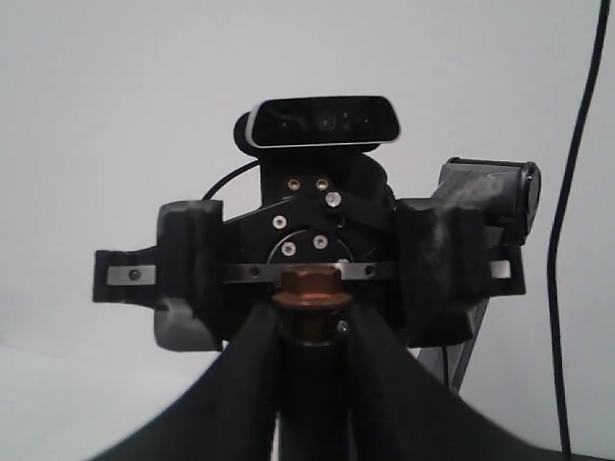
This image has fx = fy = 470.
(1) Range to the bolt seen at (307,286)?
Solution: 4.4 inches.
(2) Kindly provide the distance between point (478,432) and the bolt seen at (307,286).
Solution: 2.0 inches.
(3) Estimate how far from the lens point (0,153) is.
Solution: 32.3 inches.
